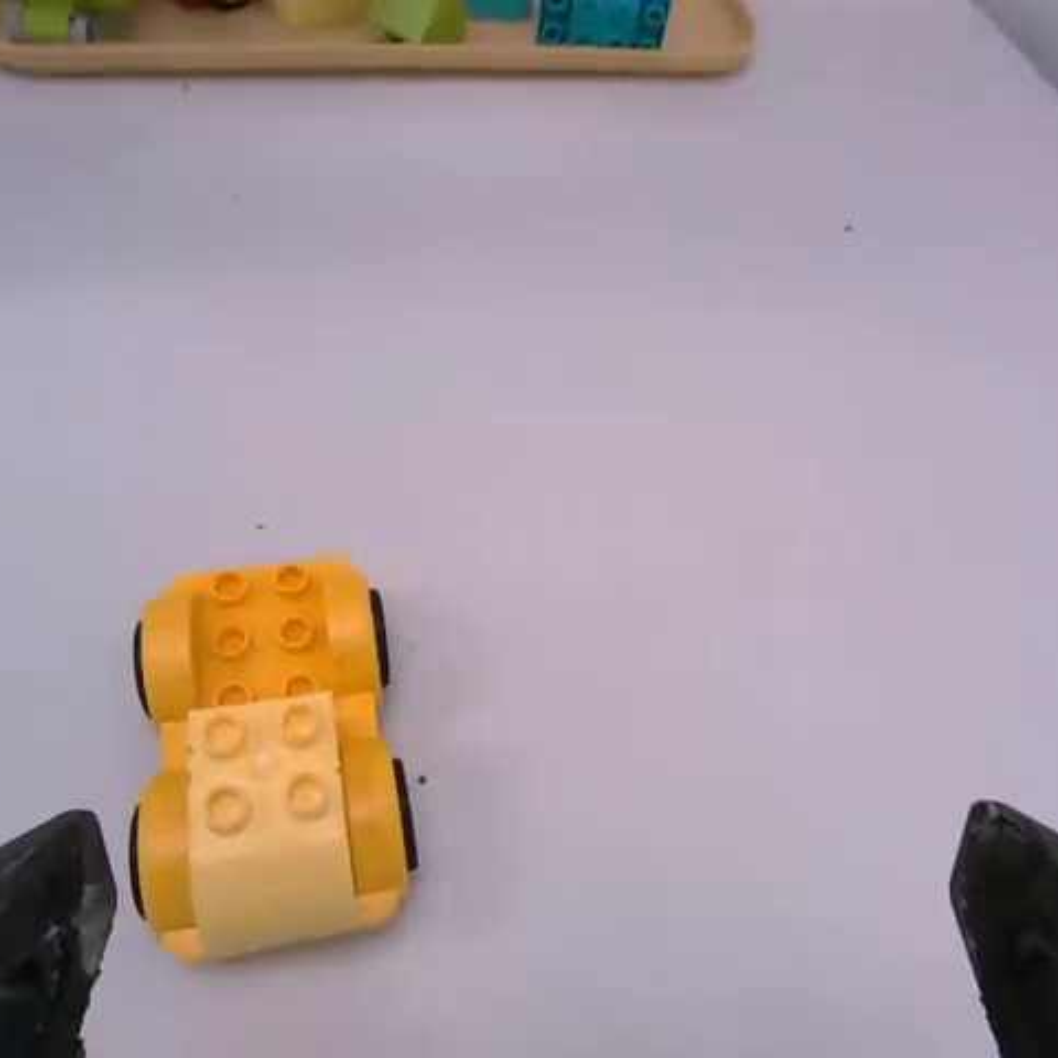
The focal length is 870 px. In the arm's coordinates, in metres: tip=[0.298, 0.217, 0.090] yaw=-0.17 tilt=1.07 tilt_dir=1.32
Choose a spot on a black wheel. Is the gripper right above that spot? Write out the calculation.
Black wheel: at (378, 607)
Going straight down, the gripper lands at: (466, 1007)
Gap right in the picture ~ -0.028 m
Gap up in the picture ~ 0.091 m
Picture right, in the arm's axes = (cos(yaw), sin(yaw)) = (cos(-0.17), sin(-0.17)) = (0.986, -0.169)
Picture up, in the arm's axes = (-sin(yaw), cos(yaw)) = (0.169, 0.986)
Move = gap right * picture right + gap up * picture up = -0.028 * (0.986, -0.169) + 0.091 * (0.169, 0.986) = (-0.012, 0.094) m
Goal = tip + move = (0.298, 0.217) + (-0.012, 0.094) = (0.286, 0.311) m
Distance to move = sqrt((-0.012)**2 + 0.094**2) = 0.095 m
Lined up (within 0.02 m)? 0.095 >= 0.02, so no
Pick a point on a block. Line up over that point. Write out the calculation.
Block: at (430, 31)
Going straight down, the gripper lands at: (466, 1007)
Gap right in the picture ~ -0.033 m
Gap up in the picture ~ 0.398 m
Picture right, in the arm's axes = (cos(yaw), sin(yaw)) = (cos(-0.17), sin(-0.17)) = (0.986, -0.169)
Picture up, in the arm's axes = (-sin(yaw), cos(yaw)) = (0.169, 0.986)
Move = gap right * picture right + gap up * picture up = -0.033 * (0.986, -0.169) + 0.398 * (0.169, 0.986) = (0.035, 0.398) m
Goal = tip + move = (0.298, 0.217) + (0.035, 0.398) = (0.333, 0.615) m
Distance to move = sqrt(0.035**2 + 0.398**2) = 0.400 m
Already lined up (within 0.02 m)? 0.400 >= 0.02, so no
